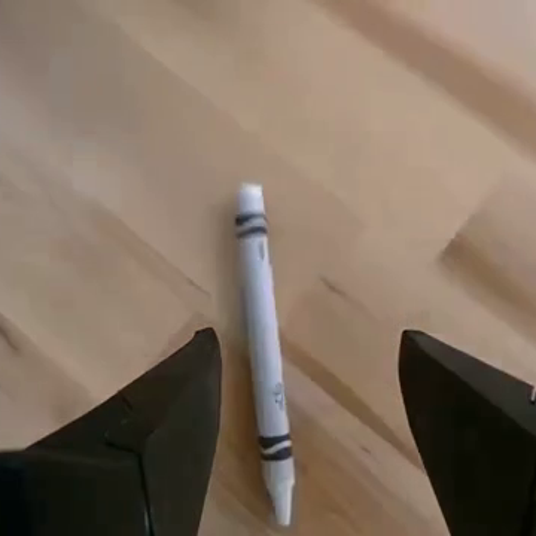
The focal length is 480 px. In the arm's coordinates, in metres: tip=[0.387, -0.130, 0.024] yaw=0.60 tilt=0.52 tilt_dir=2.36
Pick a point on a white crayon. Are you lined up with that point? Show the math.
White crayon: at (264, 353)
Where the gripper would land: (321, 346)
Offset right in the image ≈ -0.015 m
Offset up in the image ≈ -0.002 m
Image right, in the arm's axes = (cos(yaw), sin(yaw)) = (cos(0.60), sin(0.60)) = (0.825, 0.565)
Image up, in the arm's axes = (-sin(yaw), cos(yaw)) = (-0.565, 0.825)
Move = offset right × image right + offset up × image up = -0.015 × (0.825, 0.565) + (-0.002) × (-0.565, 0.825) = (-0.011, -0.010) m
Goal = tip + move = (0.387, -0.130) + (-0.011, -0.010) = (0.376, -0.140) m
Distance to move = √((-0.011)² + (-0.010)²) = 0.015 m
Lined up (within 0.02 m)? 0.015 < 0.02, so yes
